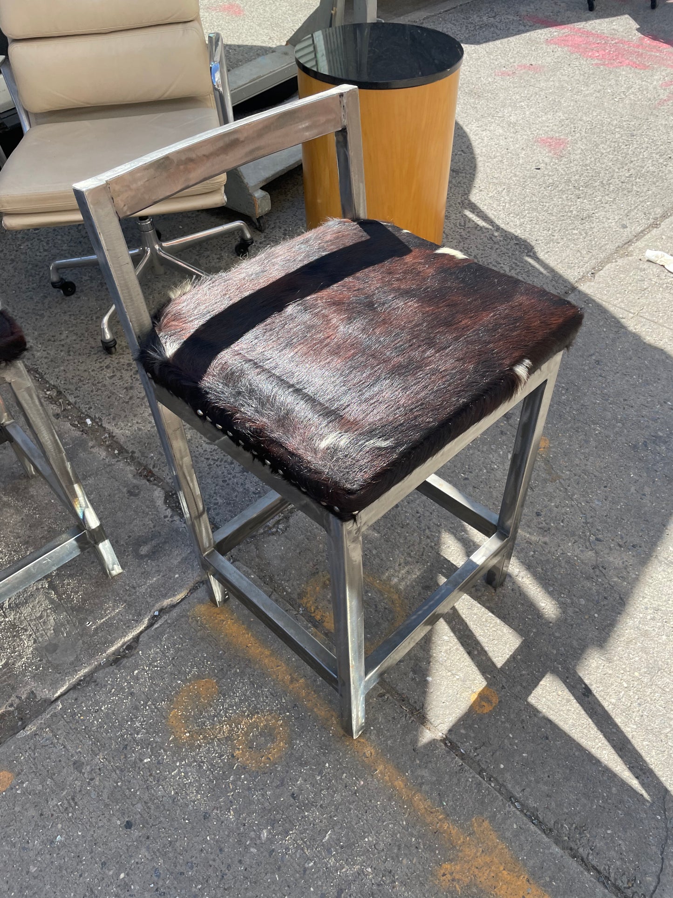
Q1. Any idea how wide the counter height stool @ column 335, row 377 is (m)? Tell me briefly.
A1. About 0.52m, judging by the image.

Q2. For my lab report, what is the width of the cowhide seat cushion @ column 353, row 352 (m)? Tell me briefly.
A2. Close to 0.37m.

Q3. Hey, which is nearer the camera, the wooden cylindrical pedestal @ column 390, row 155 or the chrome stool frame @ column 173, row 413? Tell me briefly.
A3. Going with the chrome stool frame.

Q4. Before I do anything, I need to know how wide the stool leg @ column 521, row 469 is. In m, please. Tell me briefly.
A4. Something like 0.03m.

